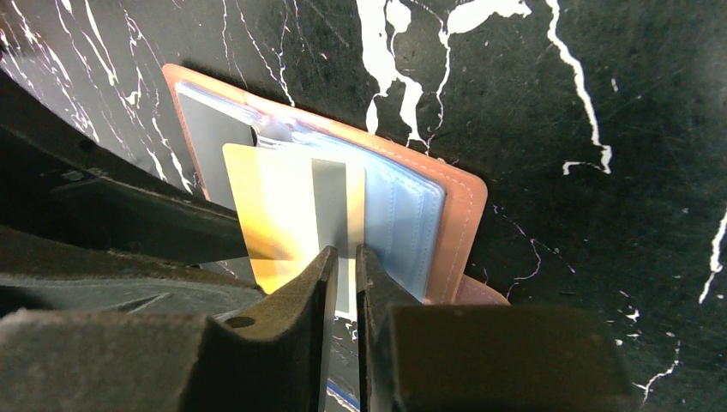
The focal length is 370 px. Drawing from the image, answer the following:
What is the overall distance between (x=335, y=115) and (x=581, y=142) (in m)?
0.077

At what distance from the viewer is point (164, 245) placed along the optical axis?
0.529 feet

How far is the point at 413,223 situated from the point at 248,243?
0.261ft

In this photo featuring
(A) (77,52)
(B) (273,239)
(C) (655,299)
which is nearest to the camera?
(C) (655,299)

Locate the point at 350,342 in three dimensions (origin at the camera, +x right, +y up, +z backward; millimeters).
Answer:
(-8, -78, -220)

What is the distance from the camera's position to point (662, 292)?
0.302 feet

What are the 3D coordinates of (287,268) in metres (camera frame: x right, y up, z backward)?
(-0.035, -0.027, -0.172)

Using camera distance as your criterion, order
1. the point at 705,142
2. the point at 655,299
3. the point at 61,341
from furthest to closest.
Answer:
the point at 655,299 > the point at 705,142 > the point at 61,341

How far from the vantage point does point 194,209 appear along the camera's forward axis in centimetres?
15.3

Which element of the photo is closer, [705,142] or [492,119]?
[705,142]

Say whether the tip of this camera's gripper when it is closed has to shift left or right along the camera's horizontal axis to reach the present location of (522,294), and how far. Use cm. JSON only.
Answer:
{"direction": "right", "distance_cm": 5.9}

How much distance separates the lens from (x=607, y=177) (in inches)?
3.39

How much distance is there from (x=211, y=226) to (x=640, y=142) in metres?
0.149

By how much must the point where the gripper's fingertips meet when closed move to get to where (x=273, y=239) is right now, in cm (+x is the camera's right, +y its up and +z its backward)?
(-3.1, 0.5, -1.3)

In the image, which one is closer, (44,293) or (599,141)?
(599,141)

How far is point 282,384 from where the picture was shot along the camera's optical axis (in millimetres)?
62

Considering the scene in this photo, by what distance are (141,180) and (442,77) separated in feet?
0.404

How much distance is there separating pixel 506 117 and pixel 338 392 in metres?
0.250

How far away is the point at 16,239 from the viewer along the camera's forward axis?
11.1 cm

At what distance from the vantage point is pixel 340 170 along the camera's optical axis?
129mm

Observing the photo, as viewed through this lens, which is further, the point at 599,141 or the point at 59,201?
the point at 59,201

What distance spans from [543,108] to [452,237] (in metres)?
0.048

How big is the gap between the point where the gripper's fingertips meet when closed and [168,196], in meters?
0.075

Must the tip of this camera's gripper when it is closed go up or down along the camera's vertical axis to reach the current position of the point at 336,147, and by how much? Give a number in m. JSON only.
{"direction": "up", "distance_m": 0.039}

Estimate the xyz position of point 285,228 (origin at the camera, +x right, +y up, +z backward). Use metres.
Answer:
(-0.033, -0.008, -0.156)

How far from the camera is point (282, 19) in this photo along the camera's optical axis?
0.398 feet

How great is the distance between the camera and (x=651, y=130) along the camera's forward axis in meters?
0.076
